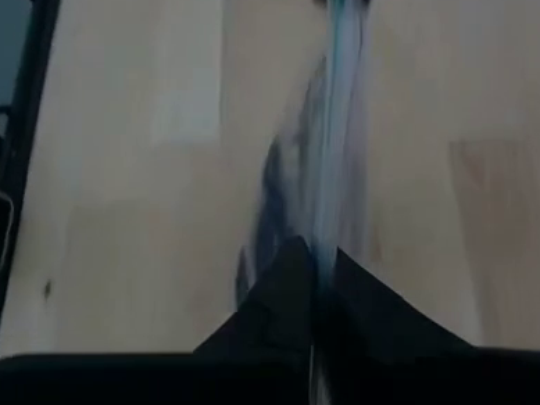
less depth (point (153, 240) vs point (182, 24)) - Point (153, 240).
lens-to-point (281, 115) distance - 258mm.
point (428, 85) distance from viewpoint - 255mm.
point (110, 314) camera range - 232mm.
